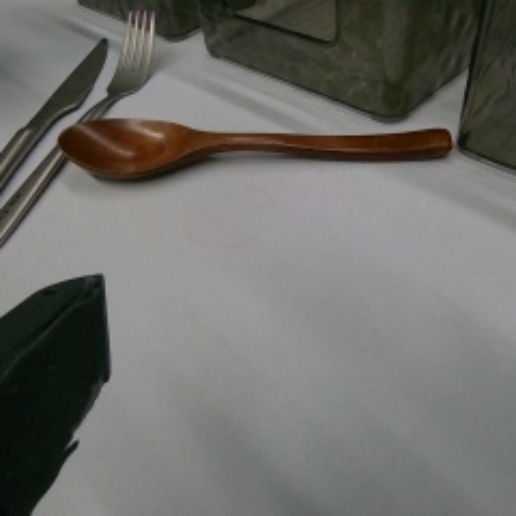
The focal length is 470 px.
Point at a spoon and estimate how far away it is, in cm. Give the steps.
Location: (123, 147)
Edges: (63, 149), (450, 149)
Apparent size = 450 - 63 = 387 px
Actual size ≈ 17.6 cm
Distance from the camera = focal length * actual size / apparent size = 470 * 17.6 / 387 = 21.4 cm
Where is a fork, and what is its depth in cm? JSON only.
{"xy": [134, 59], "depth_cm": 29.7}
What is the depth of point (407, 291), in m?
0.162
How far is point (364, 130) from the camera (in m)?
0.227
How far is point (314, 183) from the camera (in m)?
0.206
